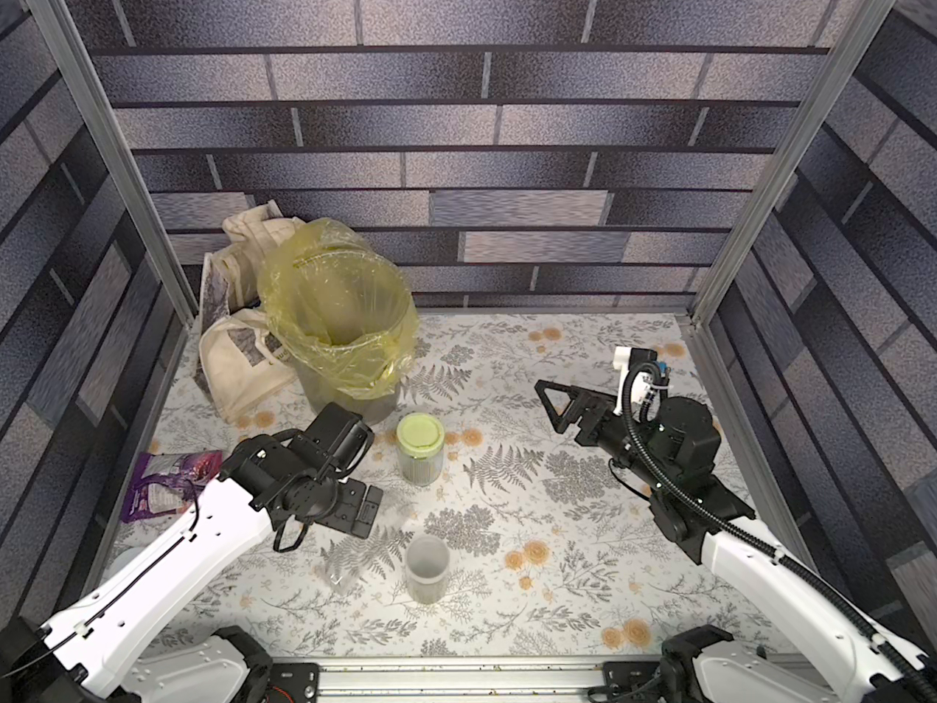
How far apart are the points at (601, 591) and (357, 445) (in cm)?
50.9
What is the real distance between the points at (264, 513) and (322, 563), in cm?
43.3
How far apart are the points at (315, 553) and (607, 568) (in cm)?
47.8
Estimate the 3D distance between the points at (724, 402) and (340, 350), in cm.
80.4
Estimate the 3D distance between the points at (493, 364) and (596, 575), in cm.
45.6
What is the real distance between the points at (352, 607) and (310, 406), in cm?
38.2
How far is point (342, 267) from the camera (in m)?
0.970
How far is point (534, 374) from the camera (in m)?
1.124
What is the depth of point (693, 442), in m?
0.573
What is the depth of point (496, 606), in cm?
83.4
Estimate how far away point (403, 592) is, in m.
0.845
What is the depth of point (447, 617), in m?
0.823
